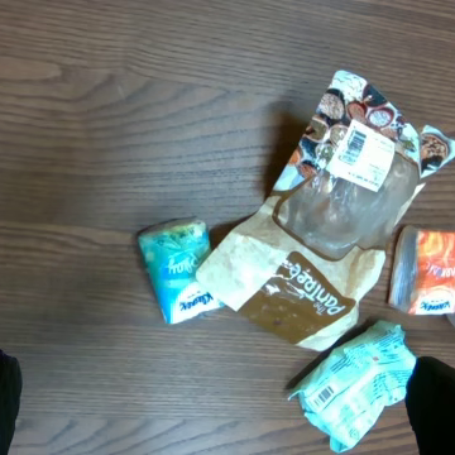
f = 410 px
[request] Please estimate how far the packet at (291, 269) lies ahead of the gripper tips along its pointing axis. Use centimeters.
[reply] Approximately 19.1 centimeters.
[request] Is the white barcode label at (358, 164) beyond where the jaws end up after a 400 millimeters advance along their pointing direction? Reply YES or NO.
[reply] NO
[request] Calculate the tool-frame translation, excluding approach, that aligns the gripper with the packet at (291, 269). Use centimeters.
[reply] The sideways and vertical offset from the gripper's axis to the packet at (291, 269) is 6.1 centimeters to the right and 9.0 centimeters down.
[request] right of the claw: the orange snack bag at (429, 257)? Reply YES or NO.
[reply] YES
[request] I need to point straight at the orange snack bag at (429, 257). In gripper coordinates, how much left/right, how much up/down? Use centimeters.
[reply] The in-plane displacement from the gripper axis to the orange snack bag at (429, 257) amounts to 18.7 centimeters to the right and 10.3 centimeters down.
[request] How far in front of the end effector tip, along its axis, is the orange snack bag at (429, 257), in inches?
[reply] I'd say 9.2 inches.
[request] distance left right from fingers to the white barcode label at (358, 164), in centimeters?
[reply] For the white barcode label at (358, 164): 10.7 centimeters to the right.
